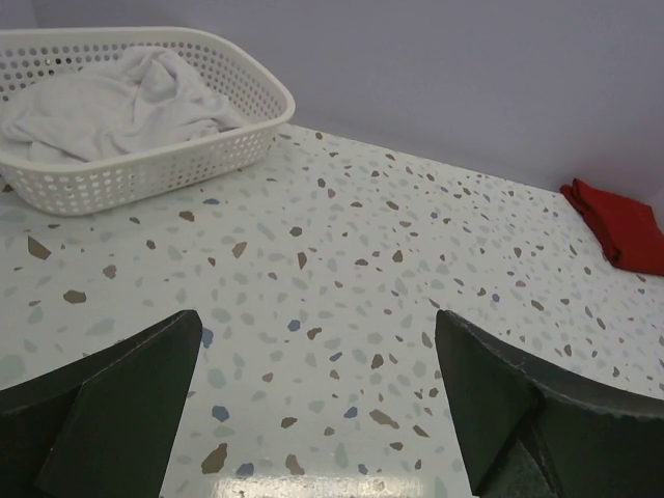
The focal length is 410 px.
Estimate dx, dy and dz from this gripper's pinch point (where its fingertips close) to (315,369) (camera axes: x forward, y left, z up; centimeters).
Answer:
(25.0, 1.4, -9.1)

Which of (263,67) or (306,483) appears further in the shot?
(263,67)

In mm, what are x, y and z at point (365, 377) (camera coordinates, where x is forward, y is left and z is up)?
(411, -27, -127)

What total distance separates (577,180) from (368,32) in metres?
0.523

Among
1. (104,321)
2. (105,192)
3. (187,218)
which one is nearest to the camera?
(104,321)

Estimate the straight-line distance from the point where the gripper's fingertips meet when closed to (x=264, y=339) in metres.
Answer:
0.268

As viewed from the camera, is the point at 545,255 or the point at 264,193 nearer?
the point at 264,193

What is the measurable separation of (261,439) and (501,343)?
290 mm

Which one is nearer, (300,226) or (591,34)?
(300,226)

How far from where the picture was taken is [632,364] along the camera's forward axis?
560mm

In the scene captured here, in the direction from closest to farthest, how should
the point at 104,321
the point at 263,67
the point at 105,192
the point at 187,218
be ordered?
the point at 104,321
the point at 105,192
the point at 187,218
the point at 263,67

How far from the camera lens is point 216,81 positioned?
60.9 centimetres

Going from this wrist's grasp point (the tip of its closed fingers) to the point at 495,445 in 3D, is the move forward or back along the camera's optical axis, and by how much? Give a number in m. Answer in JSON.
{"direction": "back", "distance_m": 0.054}

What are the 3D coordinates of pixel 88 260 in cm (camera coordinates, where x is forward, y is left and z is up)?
(39.2, 24.4, -0.8)

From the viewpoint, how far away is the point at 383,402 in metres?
0.400

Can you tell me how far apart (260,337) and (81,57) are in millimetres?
424

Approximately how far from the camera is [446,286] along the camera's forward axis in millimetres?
535

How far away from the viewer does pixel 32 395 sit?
0.073m

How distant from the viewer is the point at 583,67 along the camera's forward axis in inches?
26.04

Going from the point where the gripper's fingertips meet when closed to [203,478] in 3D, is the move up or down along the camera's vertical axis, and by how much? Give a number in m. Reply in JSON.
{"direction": "down", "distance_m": 0.150}

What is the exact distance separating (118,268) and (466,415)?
0.383 m

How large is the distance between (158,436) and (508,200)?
735 millimetres

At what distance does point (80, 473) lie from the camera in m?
0.078

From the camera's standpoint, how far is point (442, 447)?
38.9 centimetres

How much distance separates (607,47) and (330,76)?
44.5 cm

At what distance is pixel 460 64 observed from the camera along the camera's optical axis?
0.644m

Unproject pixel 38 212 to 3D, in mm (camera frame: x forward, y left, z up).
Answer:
(407, 306, 41)
